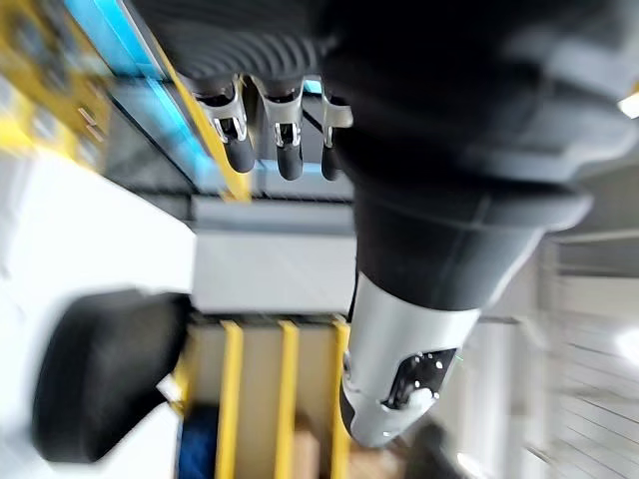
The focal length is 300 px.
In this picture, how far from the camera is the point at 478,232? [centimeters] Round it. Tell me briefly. It's about 6 centimeters away.
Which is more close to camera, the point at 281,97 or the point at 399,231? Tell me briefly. That's the point at 399,231.
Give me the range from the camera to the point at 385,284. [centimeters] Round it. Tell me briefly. 8 centimeters or so.
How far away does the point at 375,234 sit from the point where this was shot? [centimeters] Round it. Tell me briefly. Roughly 7 centimeters.
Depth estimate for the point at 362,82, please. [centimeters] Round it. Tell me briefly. Maybe 5 centimeters.
